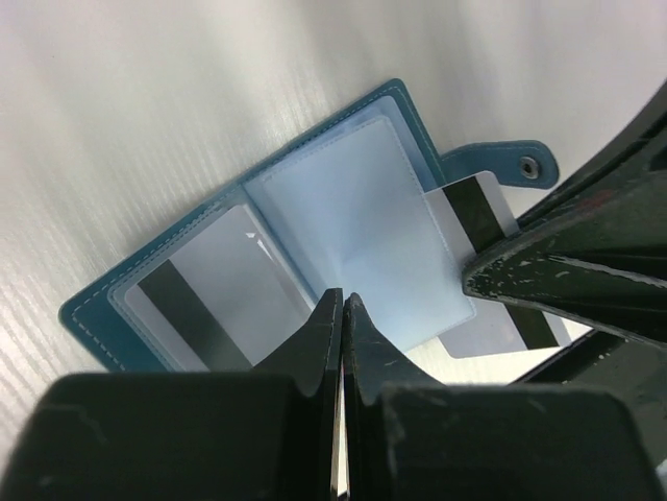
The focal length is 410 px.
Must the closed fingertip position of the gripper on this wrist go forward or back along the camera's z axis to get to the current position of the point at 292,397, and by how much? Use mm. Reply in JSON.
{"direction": "back", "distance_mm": 110}

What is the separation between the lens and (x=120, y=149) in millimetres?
143

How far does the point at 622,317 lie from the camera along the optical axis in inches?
5.36

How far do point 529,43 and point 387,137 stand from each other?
0.100 meters

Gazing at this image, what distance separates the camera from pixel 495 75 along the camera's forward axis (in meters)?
0.196

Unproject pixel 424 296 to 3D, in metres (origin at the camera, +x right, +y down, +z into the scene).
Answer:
(0.037, 0.019, 0.173)

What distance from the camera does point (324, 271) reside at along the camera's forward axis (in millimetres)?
168

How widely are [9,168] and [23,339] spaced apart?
59 mm

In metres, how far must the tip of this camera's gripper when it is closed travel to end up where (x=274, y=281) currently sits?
0.027

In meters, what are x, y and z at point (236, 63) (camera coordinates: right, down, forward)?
(-0.039, -0.071, 0.152)

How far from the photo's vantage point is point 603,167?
12.8 cm

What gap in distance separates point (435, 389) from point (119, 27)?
0.159 meters

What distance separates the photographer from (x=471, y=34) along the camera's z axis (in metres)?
0.187

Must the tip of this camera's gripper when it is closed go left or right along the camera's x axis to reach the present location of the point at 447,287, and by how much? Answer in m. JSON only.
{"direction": "right", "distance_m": 0.045}

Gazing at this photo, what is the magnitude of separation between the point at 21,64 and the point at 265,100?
7.9 cm

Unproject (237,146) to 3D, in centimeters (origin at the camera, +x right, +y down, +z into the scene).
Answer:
(-4.0, -4.1, 15.8)

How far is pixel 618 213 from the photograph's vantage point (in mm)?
121

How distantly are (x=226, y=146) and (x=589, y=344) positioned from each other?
0.819 feet

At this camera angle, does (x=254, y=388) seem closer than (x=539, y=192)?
Yes

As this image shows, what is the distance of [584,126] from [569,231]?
0.126 meters

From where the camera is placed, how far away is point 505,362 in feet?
0.762

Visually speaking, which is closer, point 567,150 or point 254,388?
point 254,388

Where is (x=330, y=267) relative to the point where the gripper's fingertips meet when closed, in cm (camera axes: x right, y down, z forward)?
(-0.4, -1.2, 1.9)

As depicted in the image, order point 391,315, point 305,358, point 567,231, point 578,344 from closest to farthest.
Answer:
point 305,358
point 567,231
point 391,315
point 578,344

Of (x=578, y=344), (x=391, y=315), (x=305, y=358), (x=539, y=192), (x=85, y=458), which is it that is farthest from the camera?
(x=578, y=344)

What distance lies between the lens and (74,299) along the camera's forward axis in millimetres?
137

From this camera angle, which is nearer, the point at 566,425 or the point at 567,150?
the point at 566,425
